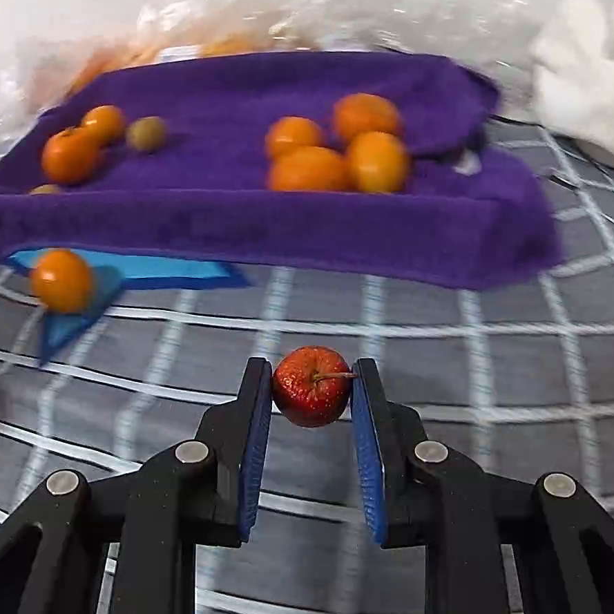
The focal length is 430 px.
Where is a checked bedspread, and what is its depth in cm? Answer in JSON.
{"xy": [544, 380], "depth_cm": 14.4}
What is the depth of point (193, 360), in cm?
16.8
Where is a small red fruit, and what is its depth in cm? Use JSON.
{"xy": [311, 386], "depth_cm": 10.2}
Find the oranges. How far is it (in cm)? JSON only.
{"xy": [333, 160], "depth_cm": 21.1}
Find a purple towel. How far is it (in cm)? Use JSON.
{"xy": [233, 221], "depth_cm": 19.1}
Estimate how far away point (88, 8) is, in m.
0.439
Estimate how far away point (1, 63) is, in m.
0.356
